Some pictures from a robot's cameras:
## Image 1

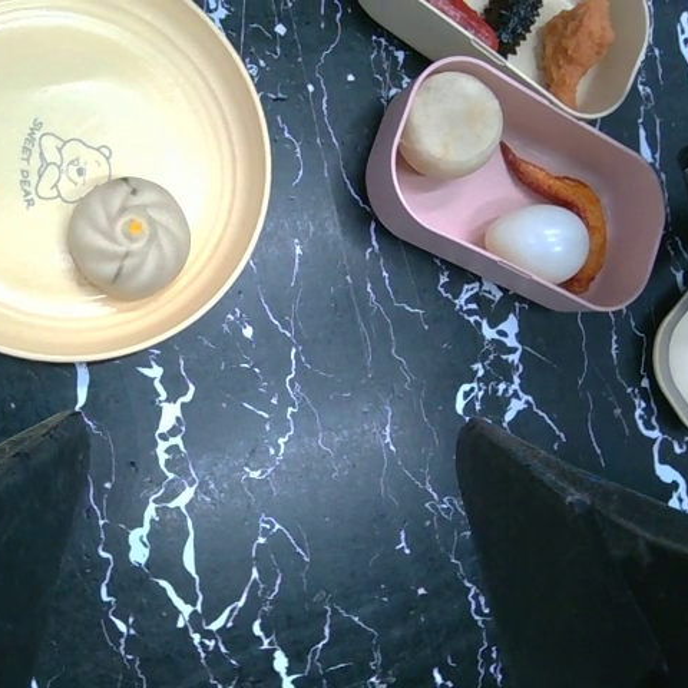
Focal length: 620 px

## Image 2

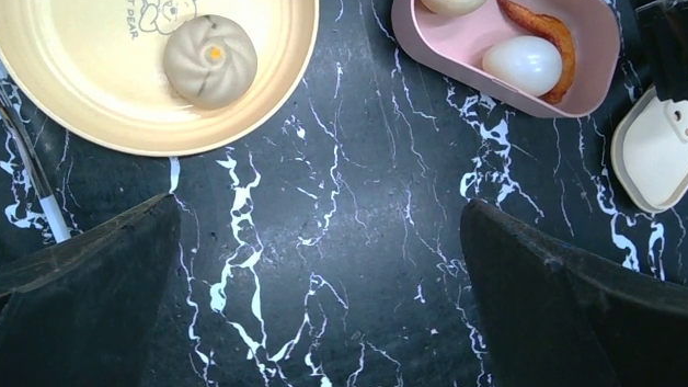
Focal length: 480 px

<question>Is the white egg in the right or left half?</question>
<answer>right</answer>
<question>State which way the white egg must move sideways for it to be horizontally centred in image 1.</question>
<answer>left</answer>
